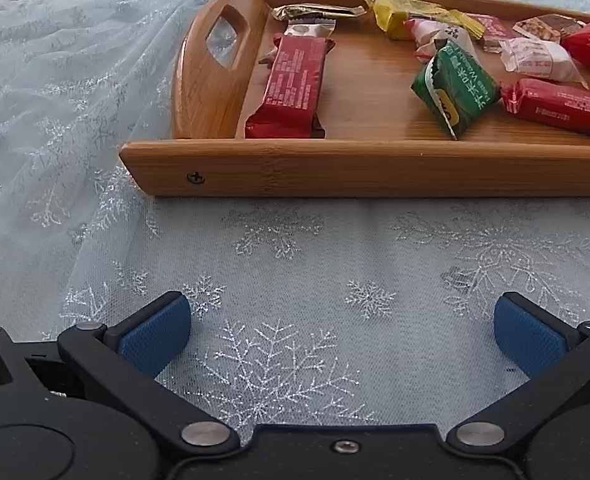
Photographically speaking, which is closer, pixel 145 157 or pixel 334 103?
pixel 145 157

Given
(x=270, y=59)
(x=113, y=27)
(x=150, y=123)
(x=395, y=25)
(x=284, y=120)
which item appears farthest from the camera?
(x=113, y=27)

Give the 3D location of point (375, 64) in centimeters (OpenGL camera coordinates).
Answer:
(4.8, 10.6, -26.8)

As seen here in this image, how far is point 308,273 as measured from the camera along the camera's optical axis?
0.163m

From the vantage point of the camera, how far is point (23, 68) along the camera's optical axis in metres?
0.286

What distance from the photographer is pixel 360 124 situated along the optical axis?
0.220 metres

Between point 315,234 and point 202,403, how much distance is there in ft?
0.254

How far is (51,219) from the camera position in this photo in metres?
0.177

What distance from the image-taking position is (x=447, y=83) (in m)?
0.204

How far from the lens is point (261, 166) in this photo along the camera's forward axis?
0.587 ft

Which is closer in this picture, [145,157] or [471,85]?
[145,157]

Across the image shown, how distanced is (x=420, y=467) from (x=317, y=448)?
0.014 metres

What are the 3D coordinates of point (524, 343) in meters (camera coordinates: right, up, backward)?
(0.060, -0.029, -0.113)

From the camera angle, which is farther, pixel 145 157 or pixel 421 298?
pixel 145 157

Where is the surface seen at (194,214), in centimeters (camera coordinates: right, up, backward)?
(-4.1, 1.0, -18.6)

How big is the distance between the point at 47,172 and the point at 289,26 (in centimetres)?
17.8

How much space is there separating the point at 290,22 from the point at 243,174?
16.6 cm

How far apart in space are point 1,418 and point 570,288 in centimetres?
17.3

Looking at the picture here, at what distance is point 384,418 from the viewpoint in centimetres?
12.2

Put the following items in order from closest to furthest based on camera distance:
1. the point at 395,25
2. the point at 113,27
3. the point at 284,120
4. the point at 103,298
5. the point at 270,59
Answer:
1. the point at 103,298
2. the point at 284,120
3. the point at 270,59
4. the point at 395,25
5. the point at 113,27

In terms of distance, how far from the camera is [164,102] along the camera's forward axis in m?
0.238

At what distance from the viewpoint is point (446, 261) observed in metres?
0.164

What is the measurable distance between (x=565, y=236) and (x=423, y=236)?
0.061 m
